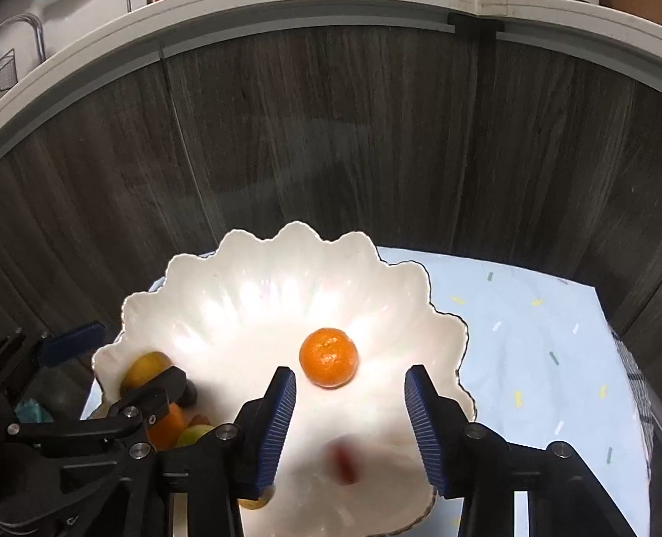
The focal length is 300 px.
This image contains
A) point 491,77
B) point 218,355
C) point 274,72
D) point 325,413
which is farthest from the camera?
point 491,77

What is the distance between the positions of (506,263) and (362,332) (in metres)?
0.348

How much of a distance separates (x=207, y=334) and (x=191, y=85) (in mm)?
284

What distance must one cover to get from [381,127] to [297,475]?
1.401 ft

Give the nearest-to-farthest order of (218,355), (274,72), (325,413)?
(325,413), (218,355), (274,72)

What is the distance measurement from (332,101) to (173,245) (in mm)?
298

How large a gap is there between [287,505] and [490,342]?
0.220 meters

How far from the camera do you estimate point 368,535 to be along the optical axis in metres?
0.108

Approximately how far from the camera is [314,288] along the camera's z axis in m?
0.280

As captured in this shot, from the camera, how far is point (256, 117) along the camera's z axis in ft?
1.116

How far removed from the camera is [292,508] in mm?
155

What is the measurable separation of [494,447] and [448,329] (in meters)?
0.138

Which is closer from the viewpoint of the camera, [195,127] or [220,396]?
[220,396]

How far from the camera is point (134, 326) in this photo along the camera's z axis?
0.740 feet

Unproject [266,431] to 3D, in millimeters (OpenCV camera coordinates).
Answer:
(-20, 48, 80)

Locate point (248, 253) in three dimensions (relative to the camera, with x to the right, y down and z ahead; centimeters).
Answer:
(-8.0, -1.5, 28.6)

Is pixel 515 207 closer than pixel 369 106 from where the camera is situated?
No

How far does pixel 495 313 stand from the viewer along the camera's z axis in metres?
0.269

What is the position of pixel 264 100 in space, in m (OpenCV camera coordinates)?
(-0.084, -0.208, 0.330)

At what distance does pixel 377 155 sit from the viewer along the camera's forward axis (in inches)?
16.94

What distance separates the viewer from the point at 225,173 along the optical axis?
373 millimetres

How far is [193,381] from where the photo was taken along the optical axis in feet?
0.778

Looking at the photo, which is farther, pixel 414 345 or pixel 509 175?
pixel 509 175
